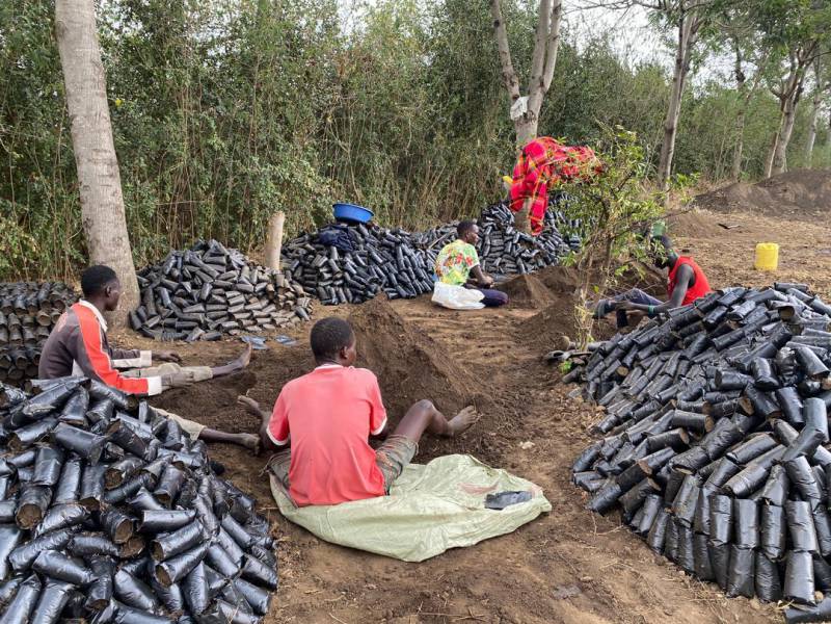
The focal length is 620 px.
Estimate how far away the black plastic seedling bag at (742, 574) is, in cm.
301.0
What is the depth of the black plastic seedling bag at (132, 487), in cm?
278.1
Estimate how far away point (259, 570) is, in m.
3.014
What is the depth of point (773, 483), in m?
3.082
